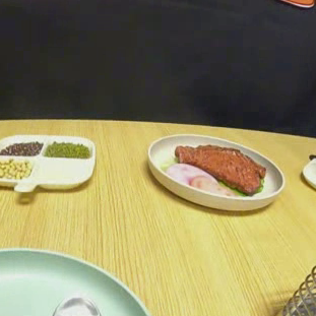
<question>In terms of distance to the camera, which is greater: the point at x=253, y=5 or the pale green plate @ x=22, y=293?</question>
<answer>the point at x=253, y=5</answer>
<question>Okay, the point at x=178, y=199 versus the point at x=12, y=260: which one's closer to the camera?</question>
<answer>the point at x=12, y=260</answer>
<question>Taking 200 millimetres as the threshold, is the point at x=73, y=185 beyond it from the camera? (yes/no)</question>
<answer>yes</answer>
<question>The point at x=3, y=125 or the point at x=14, y=235, which one's closer?</question>
<answer>the point at x=14, y=235</answer>
<question>Checking: how far is the point at x=33, y=216 from my camera right now in millimetres?</question>
<answer>341 millimetres</answer>
